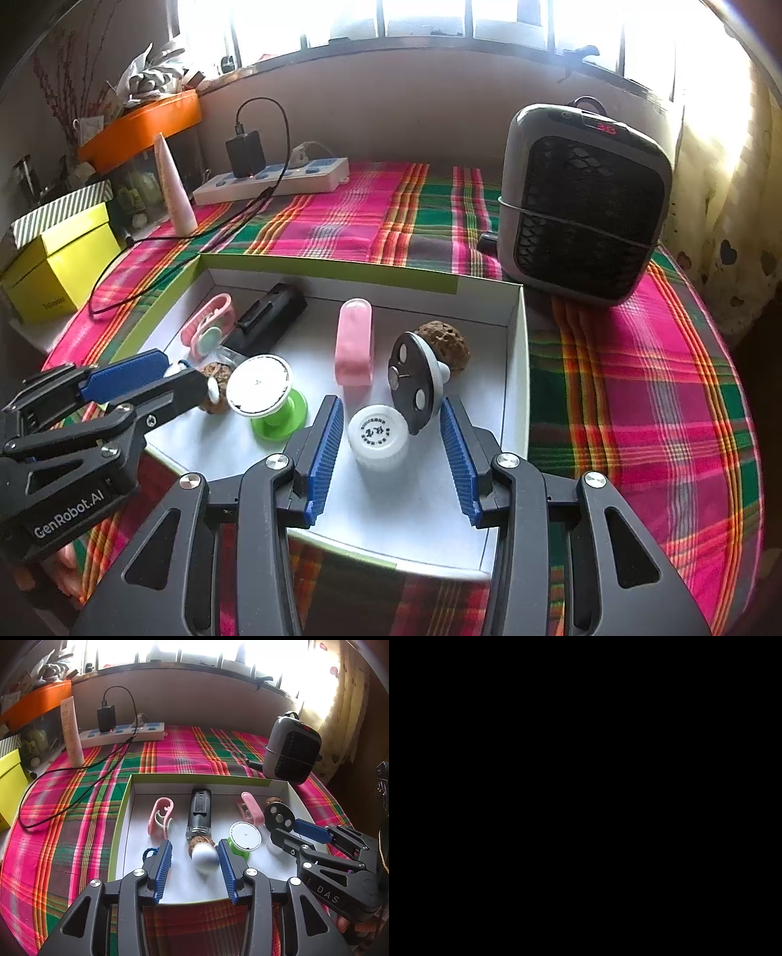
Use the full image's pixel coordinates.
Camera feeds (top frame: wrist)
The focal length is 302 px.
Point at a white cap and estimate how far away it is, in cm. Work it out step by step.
Pixel: (378, 436)
Endpoints: (351, 449), (408, 428)
Span in the image = sqrt((408 - 351)**2 + (449 - 428)**2) = 61 px
Physical span ~ 2.6 cm
Distance from the camera = focal length * physical span / span in the image = 302 * 2.6 / 61 = 12.9 cm
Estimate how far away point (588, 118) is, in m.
0.113
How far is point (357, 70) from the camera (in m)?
0.353
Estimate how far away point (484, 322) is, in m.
0.181
